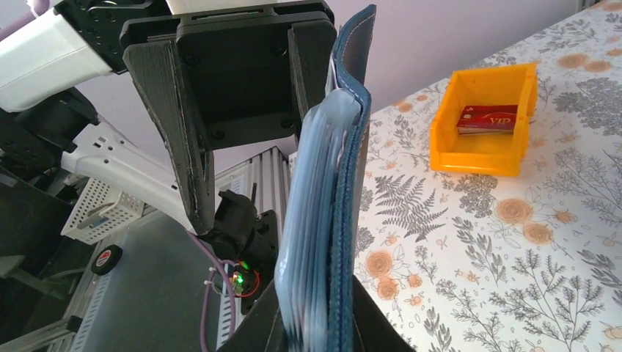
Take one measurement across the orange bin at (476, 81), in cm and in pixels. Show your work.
Physical size ≈ 12.3 cm
Opposite edges: (437, 113), (528, 120)
Size in pixels = √((528 - 437)² + (120 - 113)²) = 91 px
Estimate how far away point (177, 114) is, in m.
0.115
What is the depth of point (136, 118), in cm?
67.4
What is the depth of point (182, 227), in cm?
74.4
